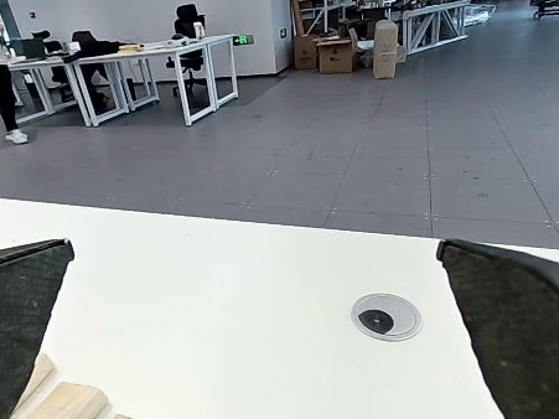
Query: Are the camera and the spot at x=348, y=179 separated by more than 100 cm? (Y/N)
Result: Y
Query: The spot at x=290, y=320 is how far from the round grommet at x=386, y=317?
Result: About 8.4 cm.
Query: At what distance from the camera does the spot at x=290, y=320 appear?
Result: It's 33.7 cm away.
Query: What's the distance between the spot at x=107, y=291 and the spot at x=298, y=350?
Result: I get 23.2 cm.
